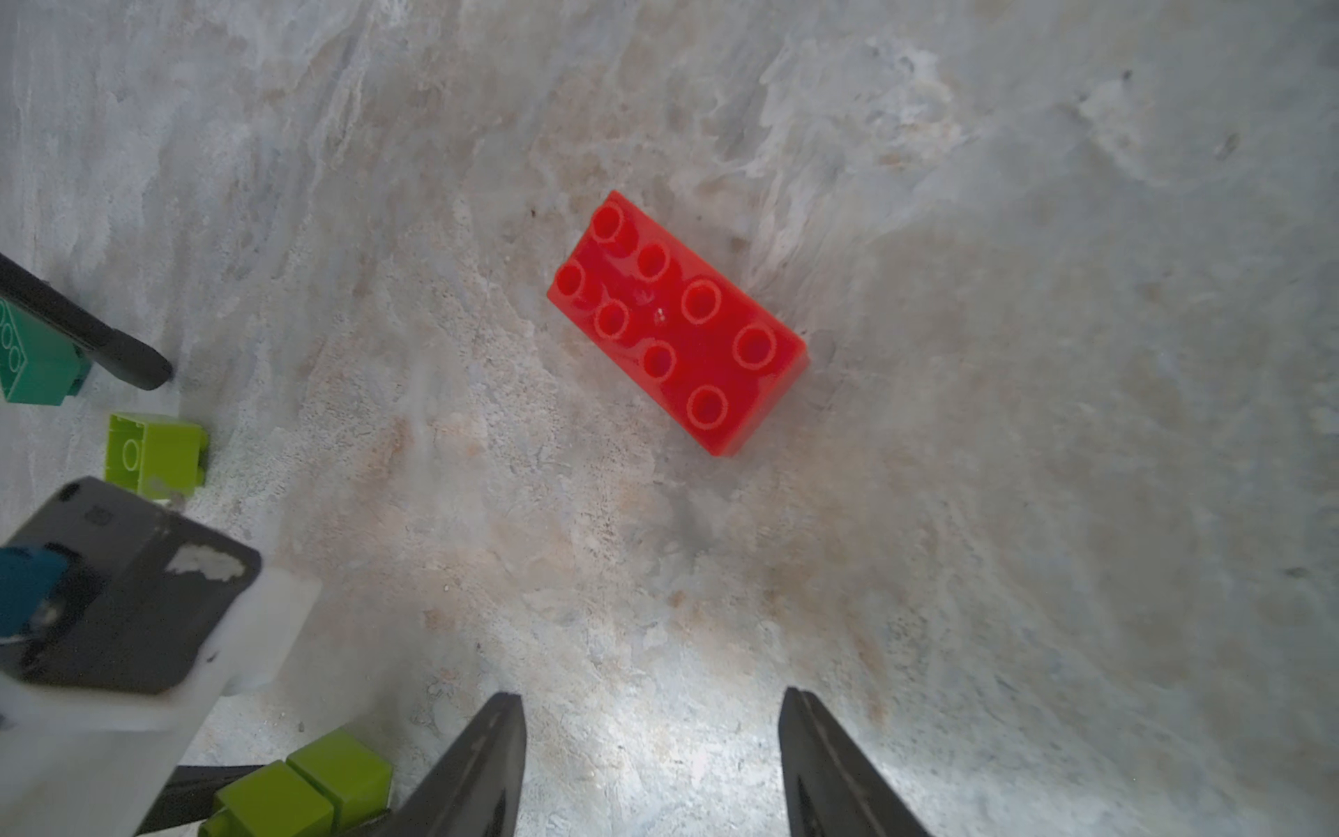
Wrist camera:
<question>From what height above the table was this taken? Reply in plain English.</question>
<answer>It's 5.0 inches up.</answer>
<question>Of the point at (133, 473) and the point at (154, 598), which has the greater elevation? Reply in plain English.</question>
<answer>The point at (154, 598) is higher.</answer>
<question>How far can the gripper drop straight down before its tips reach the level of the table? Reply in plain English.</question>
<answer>The drop is 1.5 inches.</answer>
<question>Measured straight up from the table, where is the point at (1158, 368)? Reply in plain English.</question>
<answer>Its height is 0.0 inches.</answer>
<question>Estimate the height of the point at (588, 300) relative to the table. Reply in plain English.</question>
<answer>Its height is 0.8 inches.</answer>
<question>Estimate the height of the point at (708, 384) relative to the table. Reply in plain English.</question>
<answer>It's 0.9 inches up.</answer>
